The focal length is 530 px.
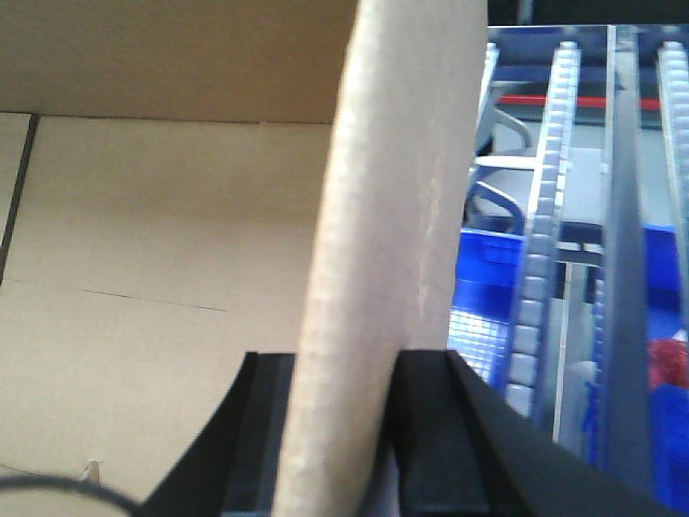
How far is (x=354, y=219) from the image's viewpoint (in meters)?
0.080

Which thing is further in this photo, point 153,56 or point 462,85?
point 153,56

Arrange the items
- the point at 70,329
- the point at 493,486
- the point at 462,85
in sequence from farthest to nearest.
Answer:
the point at 70,329, the point at 462,85, the point at 493,486

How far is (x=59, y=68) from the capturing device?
1.056ft

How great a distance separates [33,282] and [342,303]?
1.281 ft

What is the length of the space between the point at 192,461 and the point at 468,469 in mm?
41

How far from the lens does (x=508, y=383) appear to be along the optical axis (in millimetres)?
523

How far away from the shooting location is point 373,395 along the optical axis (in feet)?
0.290

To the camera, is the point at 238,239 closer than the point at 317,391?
No

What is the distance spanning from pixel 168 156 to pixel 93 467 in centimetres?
21.2

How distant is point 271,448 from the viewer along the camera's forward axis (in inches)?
3.21

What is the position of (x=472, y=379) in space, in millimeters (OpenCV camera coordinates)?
(23, 25, 97)

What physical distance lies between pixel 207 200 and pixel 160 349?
10.3cm

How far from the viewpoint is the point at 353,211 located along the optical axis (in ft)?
0.262

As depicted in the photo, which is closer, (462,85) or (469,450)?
(469,450)

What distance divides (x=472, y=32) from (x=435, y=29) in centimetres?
6.8

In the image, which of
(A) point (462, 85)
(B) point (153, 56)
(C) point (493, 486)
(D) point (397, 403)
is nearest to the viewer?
(C) point (493, 486)

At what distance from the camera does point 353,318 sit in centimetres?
7.8

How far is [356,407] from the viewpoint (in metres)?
0.080

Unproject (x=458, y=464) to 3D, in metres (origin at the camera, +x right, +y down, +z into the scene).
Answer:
(0.016, 0.033, 0.078)

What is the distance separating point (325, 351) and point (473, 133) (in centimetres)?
17.5

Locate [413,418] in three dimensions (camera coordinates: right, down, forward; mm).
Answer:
(11, 29, 88)

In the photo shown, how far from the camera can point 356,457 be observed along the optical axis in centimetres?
8.2
